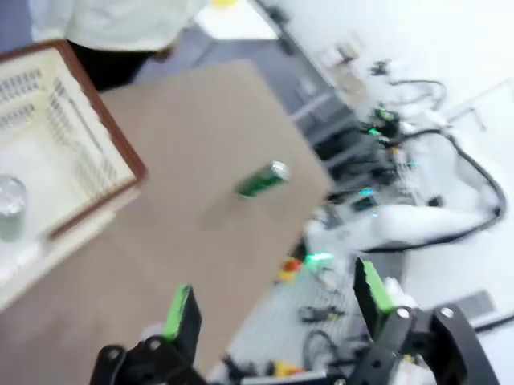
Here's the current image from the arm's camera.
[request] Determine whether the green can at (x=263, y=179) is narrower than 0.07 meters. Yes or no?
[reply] Yes.
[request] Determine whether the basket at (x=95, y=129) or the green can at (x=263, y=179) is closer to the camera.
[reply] The basket.
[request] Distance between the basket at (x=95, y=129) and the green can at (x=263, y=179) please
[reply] 41.4 centimeters.
